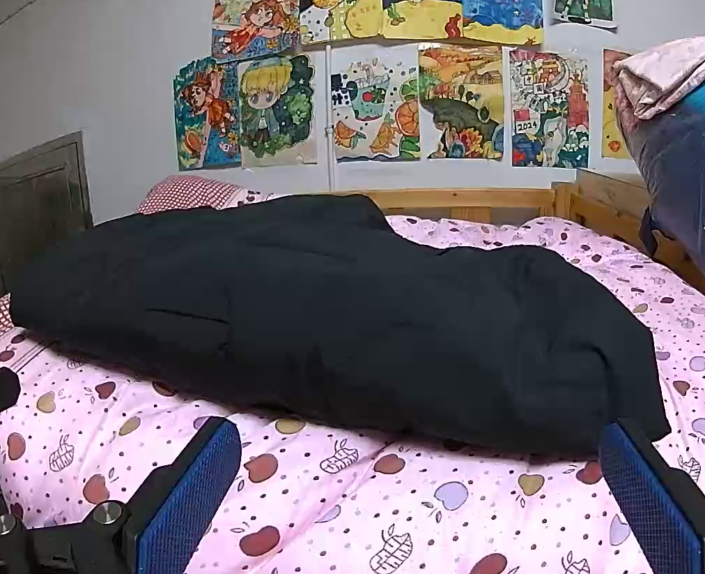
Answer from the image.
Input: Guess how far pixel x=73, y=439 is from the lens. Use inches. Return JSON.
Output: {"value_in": 9.0}
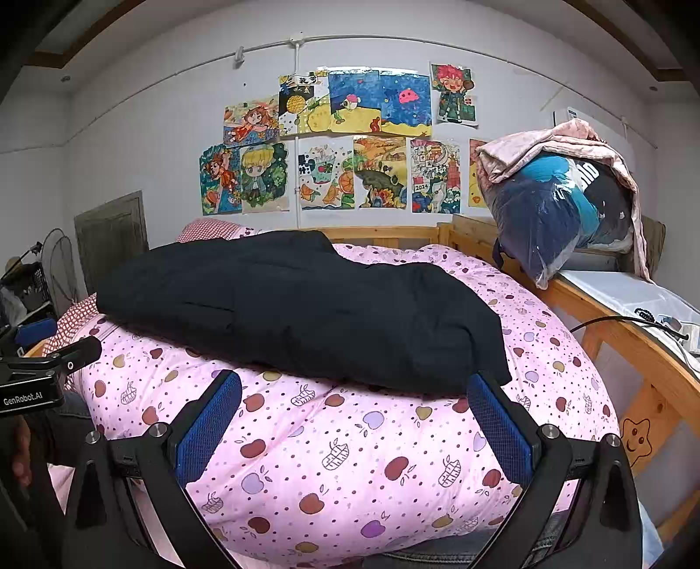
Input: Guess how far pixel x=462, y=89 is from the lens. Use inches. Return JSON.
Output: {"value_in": 39.5}
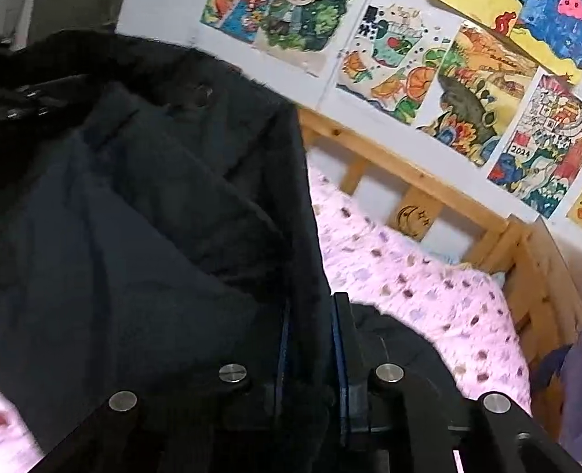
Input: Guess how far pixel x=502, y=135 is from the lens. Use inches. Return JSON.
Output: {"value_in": 34.6}
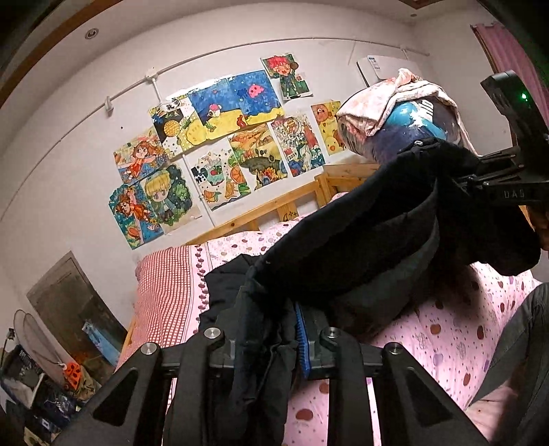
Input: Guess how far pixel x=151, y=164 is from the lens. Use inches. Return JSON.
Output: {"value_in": 39.8}
